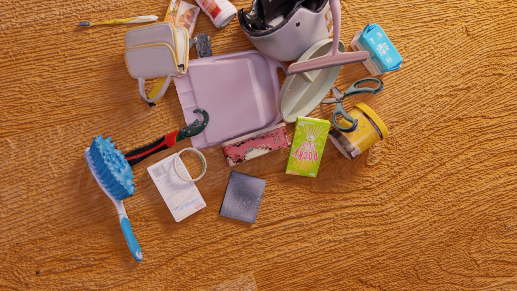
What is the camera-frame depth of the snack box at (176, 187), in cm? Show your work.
Edges: (161, 159), (192, 214)
True span across the line of sight ≈ 15.8 cm
Span in the image = sqrt((192 - 161)^2 + (214 - 159)^2) = 63 px
Focal length ≈ 370 px
Depth = focal length * true span / span in the image = 370 * 15.8 / 63 = 92.8 cm
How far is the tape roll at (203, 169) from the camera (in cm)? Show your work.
Edges: (190, 147), (190, 181)
True span across the line of sight ≈ 8.7 cm
Span in the image = 181 - 147 = 34 px
Depth = focal length * true span / span in the image = 370 * 8.7 / 34 = 94.7 cm
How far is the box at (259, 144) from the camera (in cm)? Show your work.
Edges: (224, 155), (287, 133)
True span across the line of sight ≈ 16.9 cm
Span in the image = sqrt((287 - 224)^2 + (155 - 133)^2) = 67 px
Depth = focal length * true span / span in the image = 370 * 16.9 / 67 = 93.3 cm
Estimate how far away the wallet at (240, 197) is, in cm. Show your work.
Edges: (249, 175), (236, 219)
True span across the line of sight ≈ 11.8 cm
Span in the image = sqrt((249 - 236)^2 + (219 - 175)^2) = 46 px
Depth = focal length * true span / span in the image = 370 * 11.8 / 46 = 94.9 cm
